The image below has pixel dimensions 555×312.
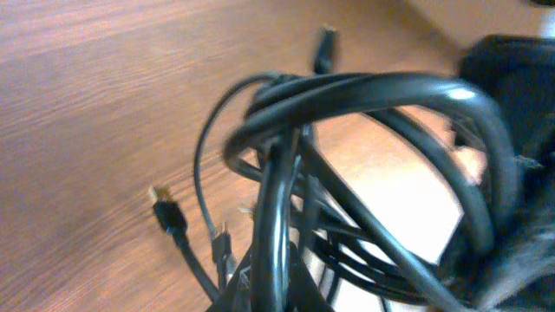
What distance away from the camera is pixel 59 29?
15.41 inches

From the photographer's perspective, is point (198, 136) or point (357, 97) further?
point (198, 136)

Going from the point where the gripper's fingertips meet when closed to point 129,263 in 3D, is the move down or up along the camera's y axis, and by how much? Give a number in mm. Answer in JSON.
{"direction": "down", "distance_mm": 76}

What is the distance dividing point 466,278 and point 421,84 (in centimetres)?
6.6

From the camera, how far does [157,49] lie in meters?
0.43

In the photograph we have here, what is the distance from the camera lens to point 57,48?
0.38m

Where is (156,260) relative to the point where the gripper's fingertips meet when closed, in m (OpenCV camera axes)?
(-0.128, 0.076, 0.200)

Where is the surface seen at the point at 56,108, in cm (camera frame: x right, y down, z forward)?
(-26.9, -5.8, 33.8)

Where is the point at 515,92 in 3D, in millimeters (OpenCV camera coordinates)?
(85, -23, 100)

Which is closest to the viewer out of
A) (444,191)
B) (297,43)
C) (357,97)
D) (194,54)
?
(357,97)

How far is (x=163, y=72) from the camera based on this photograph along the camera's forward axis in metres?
0.41

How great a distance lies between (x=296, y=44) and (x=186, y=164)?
12.89 inches

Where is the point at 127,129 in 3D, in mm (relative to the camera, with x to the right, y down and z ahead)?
(-191, -34, 353)

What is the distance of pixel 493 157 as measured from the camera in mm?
80

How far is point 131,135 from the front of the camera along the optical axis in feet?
1.15

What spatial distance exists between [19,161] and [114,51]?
0.633 feet

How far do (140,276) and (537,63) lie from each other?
0.34 m

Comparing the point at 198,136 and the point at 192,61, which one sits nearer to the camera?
the point at 198,136

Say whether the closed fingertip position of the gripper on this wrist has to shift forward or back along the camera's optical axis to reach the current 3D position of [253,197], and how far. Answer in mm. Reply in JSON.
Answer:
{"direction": "forward", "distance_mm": 269}

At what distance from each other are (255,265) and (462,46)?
0.90 m

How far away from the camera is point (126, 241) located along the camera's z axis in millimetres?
295

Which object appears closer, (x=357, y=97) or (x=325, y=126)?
(x=357, y=97)

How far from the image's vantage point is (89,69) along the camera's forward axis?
1.236ft

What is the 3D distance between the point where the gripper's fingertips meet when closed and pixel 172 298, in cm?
24.4

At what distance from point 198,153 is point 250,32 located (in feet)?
0.90

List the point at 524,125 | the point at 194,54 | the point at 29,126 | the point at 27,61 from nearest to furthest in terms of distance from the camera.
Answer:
the point at 524,125
the point at 29,126
the point at 27,61
the point at 194,54

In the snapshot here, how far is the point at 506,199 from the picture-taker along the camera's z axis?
0.08m
